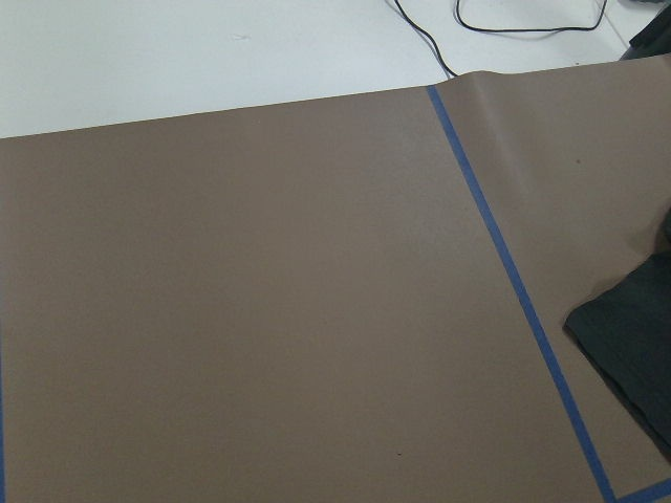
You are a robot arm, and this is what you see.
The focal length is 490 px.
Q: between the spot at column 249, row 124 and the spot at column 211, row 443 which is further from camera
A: The spot at column 249, row 124
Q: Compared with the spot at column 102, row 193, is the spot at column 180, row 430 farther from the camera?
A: Nope
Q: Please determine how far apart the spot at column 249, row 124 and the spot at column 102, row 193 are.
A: 13.9 cm
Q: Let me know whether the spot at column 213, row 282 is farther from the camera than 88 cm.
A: Nope
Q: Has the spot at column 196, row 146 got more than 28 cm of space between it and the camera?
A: Yep
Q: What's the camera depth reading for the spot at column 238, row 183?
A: 41.9 cm
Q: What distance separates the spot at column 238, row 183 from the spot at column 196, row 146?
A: 5.3 cm
